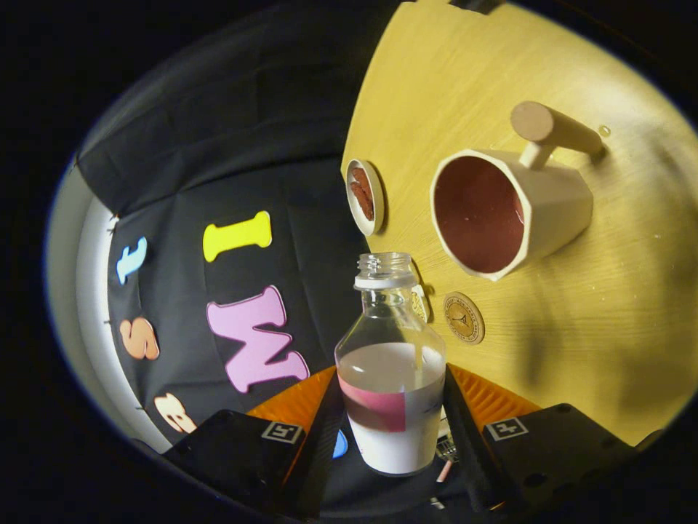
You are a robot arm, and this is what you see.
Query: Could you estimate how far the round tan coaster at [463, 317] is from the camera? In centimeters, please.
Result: About 30.0 cm
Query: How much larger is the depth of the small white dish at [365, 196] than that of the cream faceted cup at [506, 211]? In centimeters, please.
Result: About 41.5 cm
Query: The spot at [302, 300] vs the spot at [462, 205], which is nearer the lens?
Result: The spot at [462, 205]
